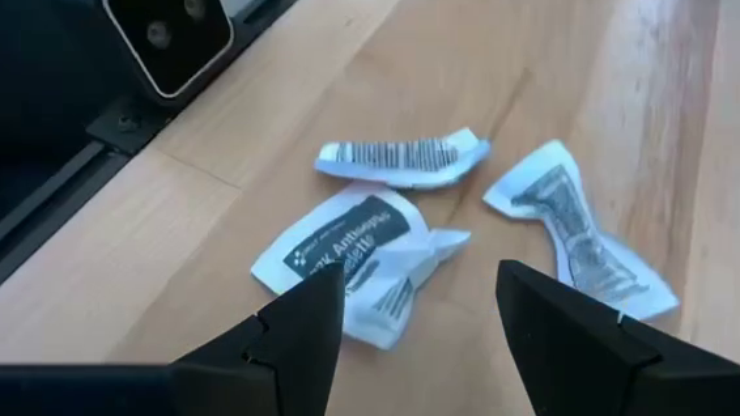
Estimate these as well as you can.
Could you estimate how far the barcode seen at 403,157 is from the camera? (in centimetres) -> Estimated at 14.4 centimetres.
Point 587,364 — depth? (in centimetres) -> Approximately 6.7 centimetres.
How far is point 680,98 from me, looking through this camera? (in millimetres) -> Around 170 millimetres.
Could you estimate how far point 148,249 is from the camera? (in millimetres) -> Maybe 135 millimetres.
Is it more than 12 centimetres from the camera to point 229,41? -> Yes.
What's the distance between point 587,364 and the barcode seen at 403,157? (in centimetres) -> About 9.1 centimetres, straight-line.
